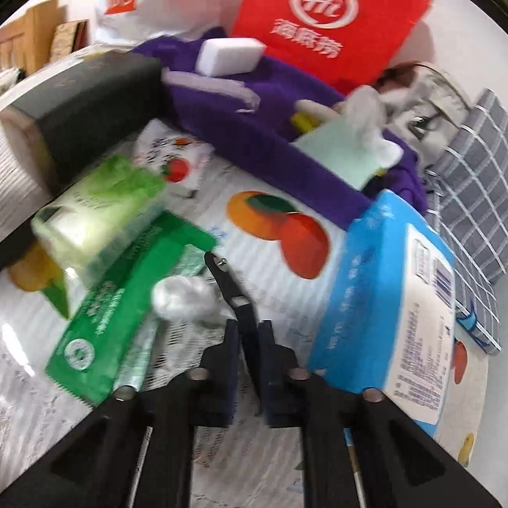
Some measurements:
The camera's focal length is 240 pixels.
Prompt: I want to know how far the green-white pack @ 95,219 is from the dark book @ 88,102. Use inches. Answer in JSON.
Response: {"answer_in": 3.3}

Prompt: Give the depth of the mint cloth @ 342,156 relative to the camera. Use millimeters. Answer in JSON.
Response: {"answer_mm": 176}

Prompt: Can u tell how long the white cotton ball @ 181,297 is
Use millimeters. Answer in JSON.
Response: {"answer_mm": 33}

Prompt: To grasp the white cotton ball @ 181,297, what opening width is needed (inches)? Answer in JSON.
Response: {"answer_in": 0.9}

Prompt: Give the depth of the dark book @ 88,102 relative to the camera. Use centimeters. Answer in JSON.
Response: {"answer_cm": 10.0}

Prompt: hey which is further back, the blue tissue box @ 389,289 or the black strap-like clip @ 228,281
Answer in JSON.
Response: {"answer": "black strap-like clip"}

